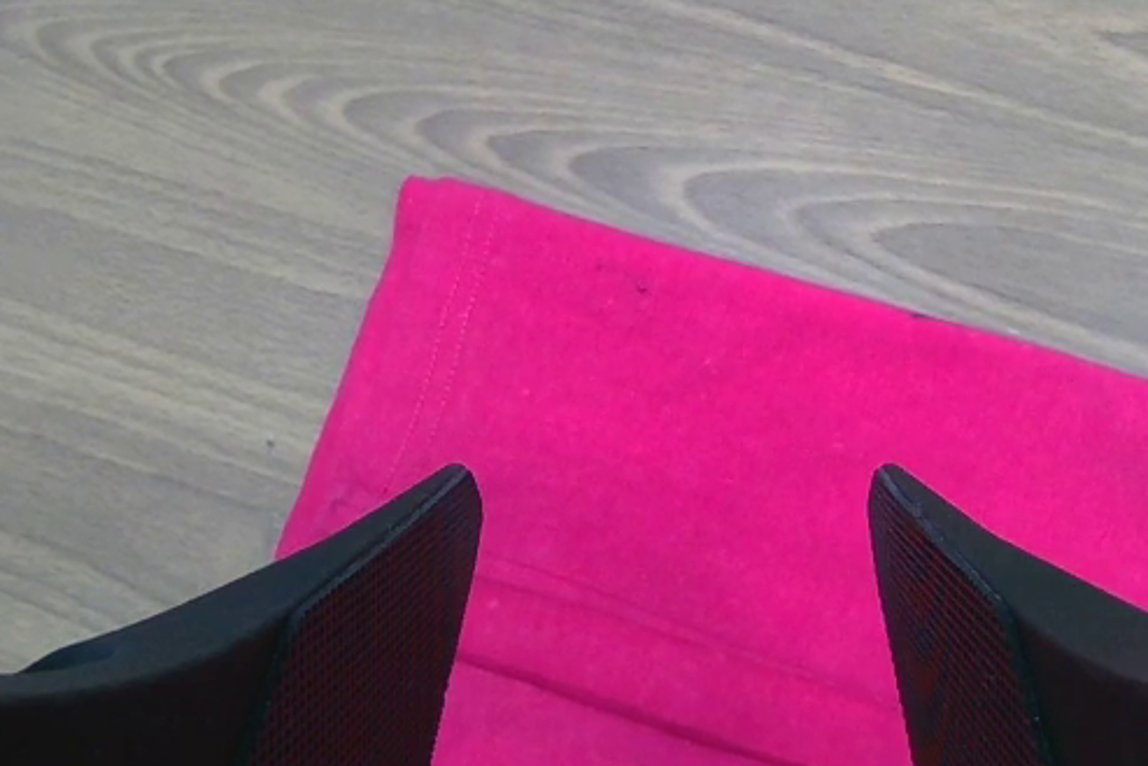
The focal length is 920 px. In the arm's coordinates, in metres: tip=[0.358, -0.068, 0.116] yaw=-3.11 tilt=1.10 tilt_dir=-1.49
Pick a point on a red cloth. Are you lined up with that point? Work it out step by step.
Red cloth: at (671, 741)
Where the gripper would land if it went straight down: (719, 525)
Offset right in the image ≈ -0.013 m
Offset up in the image ≈ -0.056 m
Image right, in the arm's axes = (cos(yaw), sin(yaw)) = (cos(-3.11), sin(-3.11)) = (-1.000, -0.032)
Image up, in the arm's axes = (-sin(yaw), cos(yaw)) = (0.032, -1.000)
Move = offset right × image right + offset up × image up = -0.013 × (-1.000, -0.032) + (-0.056) × (0.032, -1.000) = (0.011, 0.056) m
Target = tip + move = (0.358, -0.068) + (0.011, 0.056) = (0.369, -0.012) m
Length of the move = √(0.011² + 0.056²) = 0.057 m
Lined up (within 0.02 m)? 0.057 ≥ 0.02, so no
